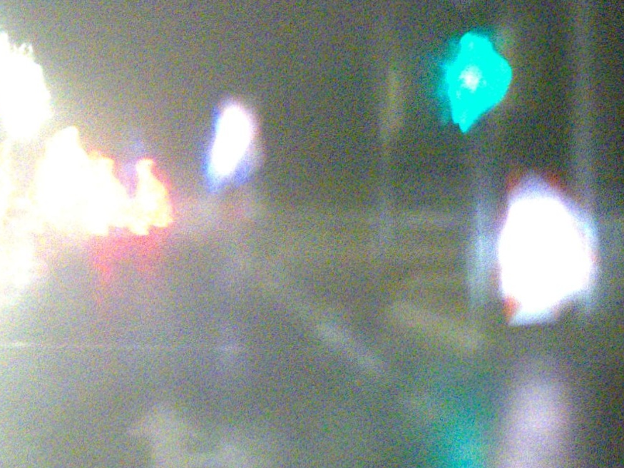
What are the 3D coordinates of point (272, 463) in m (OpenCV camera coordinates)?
(-0.21, 1.16, 12.50)

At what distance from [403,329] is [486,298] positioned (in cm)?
83

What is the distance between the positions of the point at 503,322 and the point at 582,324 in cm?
74

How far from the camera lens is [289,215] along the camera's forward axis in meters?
64.6

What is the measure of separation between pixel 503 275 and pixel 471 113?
1.56 meters

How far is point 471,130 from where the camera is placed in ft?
76.9

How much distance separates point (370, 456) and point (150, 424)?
1743 mm

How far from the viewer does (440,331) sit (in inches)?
921

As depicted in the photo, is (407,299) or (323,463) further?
(407,299)

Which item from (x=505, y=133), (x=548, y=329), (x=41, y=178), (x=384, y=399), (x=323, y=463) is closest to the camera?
(x=323, y=463)

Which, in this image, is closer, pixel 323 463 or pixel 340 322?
pixel 323 463

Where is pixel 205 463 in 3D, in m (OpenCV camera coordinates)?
(-0.53, 1.14, 12.17)

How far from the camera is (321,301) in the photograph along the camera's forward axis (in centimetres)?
2798

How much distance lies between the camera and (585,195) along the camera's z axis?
76.8 feet

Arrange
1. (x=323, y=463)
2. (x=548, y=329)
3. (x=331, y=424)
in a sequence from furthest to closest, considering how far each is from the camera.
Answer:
(x=548, y=329) > (x=331, y=424) > (x=323, y=463)

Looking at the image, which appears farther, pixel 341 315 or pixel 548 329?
pixel 341 315

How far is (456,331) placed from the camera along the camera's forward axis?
76.8 feet

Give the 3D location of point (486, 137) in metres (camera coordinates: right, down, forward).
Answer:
(1.66, -0.92, 23.46)

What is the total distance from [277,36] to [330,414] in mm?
50201

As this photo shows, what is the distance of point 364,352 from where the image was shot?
20150 mm

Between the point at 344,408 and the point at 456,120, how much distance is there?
8.57 meters

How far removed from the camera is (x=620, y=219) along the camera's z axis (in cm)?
2345

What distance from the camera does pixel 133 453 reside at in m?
12.6
